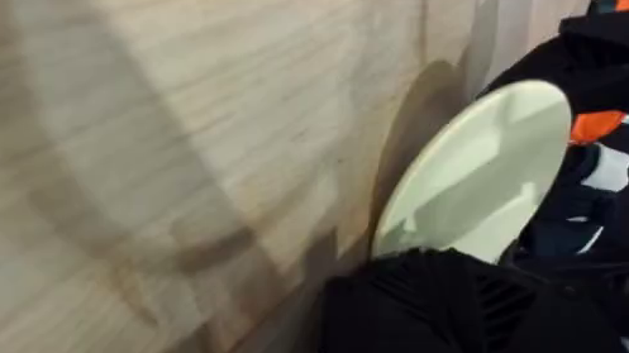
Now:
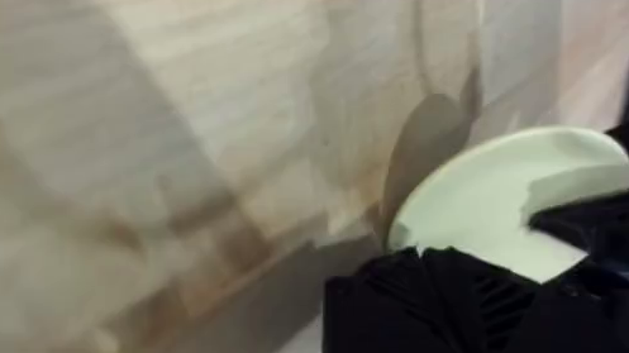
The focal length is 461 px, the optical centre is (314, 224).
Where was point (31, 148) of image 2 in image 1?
[18, 209]
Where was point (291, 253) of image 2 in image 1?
[302, 287]
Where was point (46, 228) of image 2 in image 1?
[37, 310]
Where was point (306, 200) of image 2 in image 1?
[318, 227]
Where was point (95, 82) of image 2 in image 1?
[102, 113]
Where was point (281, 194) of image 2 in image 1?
[296, 224]
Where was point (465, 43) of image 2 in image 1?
[459, 46]
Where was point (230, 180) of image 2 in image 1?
[248, 216]
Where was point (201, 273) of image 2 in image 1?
[214, 328]
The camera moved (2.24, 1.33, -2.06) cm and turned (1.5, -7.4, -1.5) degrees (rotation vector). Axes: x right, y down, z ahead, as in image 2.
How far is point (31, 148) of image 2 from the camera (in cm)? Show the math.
Same point in image 1: (18, 209)
Lens distortion: small
Corrected for the turn = (18, 209) rotated by (-1.5, 7.4, 1.5) degrees = (97, 215)
Parallax in y = 215 - 148 = 67 px
Pixels from centre = 215 - 224 = -9 px
Depth = (focal length * move down - pixels from centre * move ahead) / parallax = (461 * 1.33 - (-9) * (-2.06)) / 67 = (613.13 - 18.54) / 67 = 594.59 / 67 = 8.9 cm
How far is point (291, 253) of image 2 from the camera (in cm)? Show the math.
Same point in image 1: (302, 287)
Lens distortion: small
Corrected for the turn = (302, 287) rotated by (-1.5, 7.4, 1.5) degrees = (360, 300)
Parallax in x = 360 - 291 = 69 px
Pixels from centre = 360 - 314 = 46 px
Depth = (focal length * move right - pixels from centre * move ahead) / parallax = (461 * 2.24 - 46 * (-2.06)) / 69 = (1032.64 - (-94.76)) / 69 = 1127.4 / 69 = 16.3 cm
